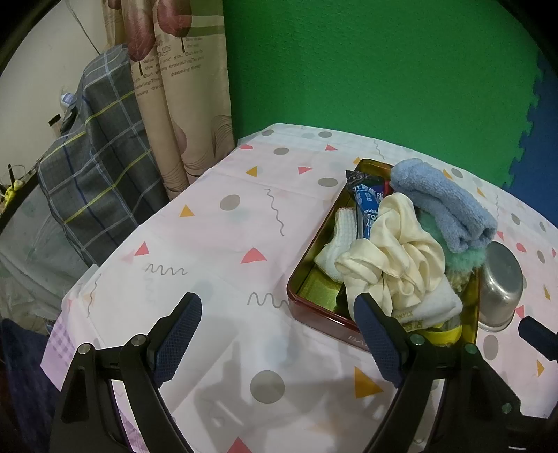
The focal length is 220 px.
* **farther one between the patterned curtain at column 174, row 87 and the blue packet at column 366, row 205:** patterned curtain
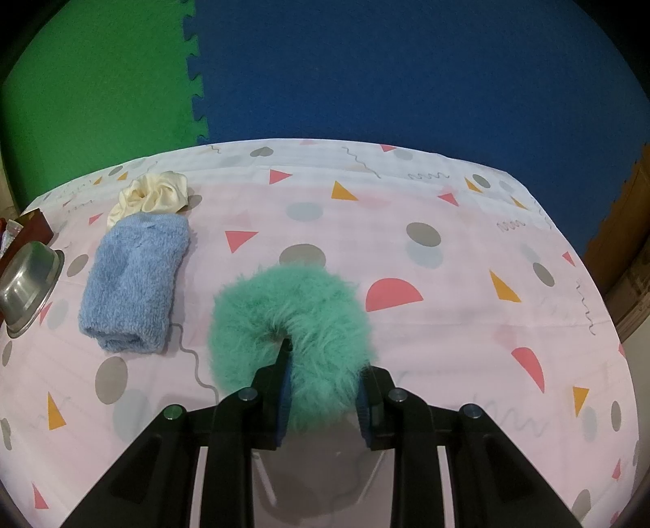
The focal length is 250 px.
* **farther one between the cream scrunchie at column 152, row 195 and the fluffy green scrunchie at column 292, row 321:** cream scrunchie
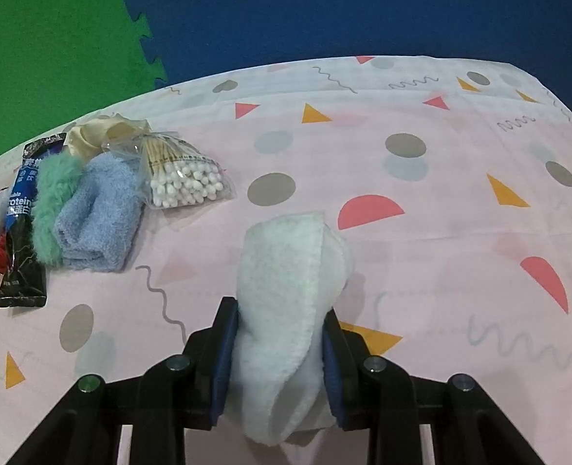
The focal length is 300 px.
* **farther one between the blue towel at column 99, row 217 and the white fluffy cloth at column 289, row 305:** blue towel
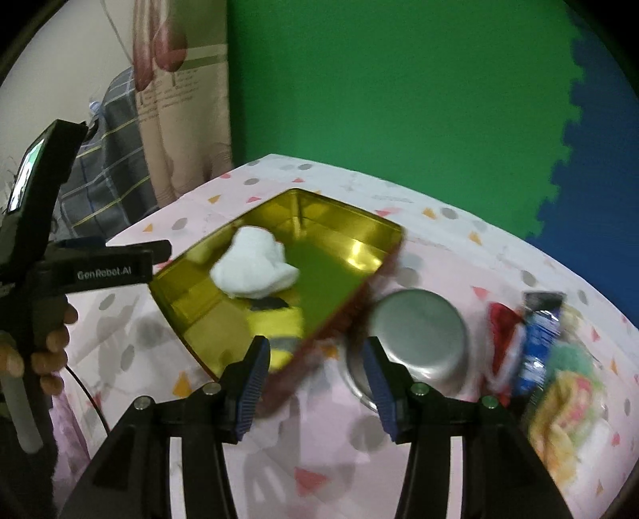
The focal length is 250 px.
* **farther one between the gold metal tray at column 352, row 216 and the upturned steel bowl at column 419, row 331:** gold metal tray
